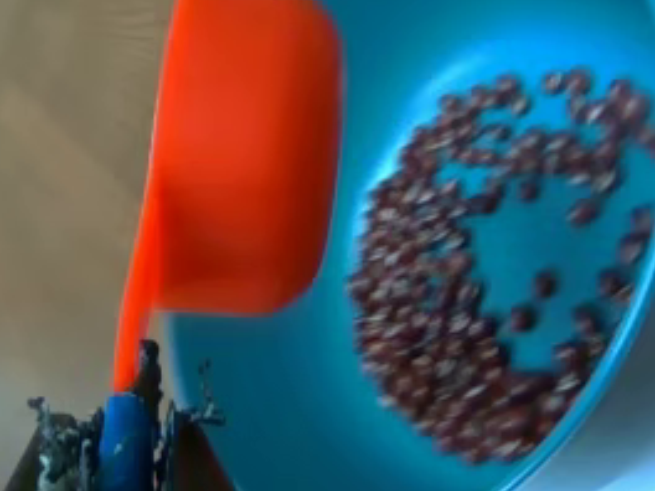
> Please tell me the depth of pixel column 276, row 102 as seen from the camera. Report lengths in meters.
0.12
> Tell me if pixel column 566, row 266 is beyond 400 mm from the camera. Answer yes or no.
No
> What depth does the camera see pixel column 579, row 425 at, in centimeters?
15
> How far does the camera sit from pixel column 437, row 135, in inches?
11
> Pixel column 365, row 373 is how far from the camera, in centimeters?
27
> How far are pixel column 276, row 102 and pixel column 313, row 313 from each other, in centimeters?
17
